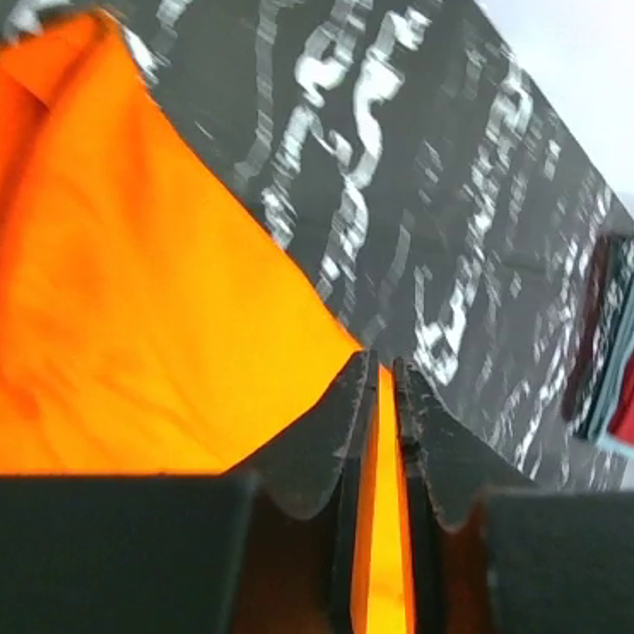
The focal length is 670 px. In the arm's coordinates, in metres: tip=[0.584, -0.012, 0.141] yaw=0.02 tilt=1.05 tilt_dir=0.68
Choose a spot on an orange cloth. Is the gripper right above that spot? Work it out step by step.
Orange cloth: pixel (142, 335)
Spot straight below the gripper: (104, 278)
Offset right in the image ≈ 0.011 m
Offset up in the image ≈ -0.023 m
Image right, in the arm's axes = (cos(yaw), sin(yaw)) = (cos(0.02), sin(0.02)) = (1.000, 0.020)
Image up, in the arm's axes = (-sin(yaw), cos(yaw)) = (-0.020, 1.000)
Move = offset right × image right + offset up × image up = 0.011 × (1.000, 0.020) + (-0.023) × (-0.020, 1.000) = (0.011, -0.023) m
New position = tip + move = (0.584, -0.012) + (0.011, -0.023) = (0.595, -0.035) m
Length of the move = √(0.011² + (-0.023)²) = 0.025 m
Lined up (within 0.02 m)? 0.025 ≥ 0.02, so no
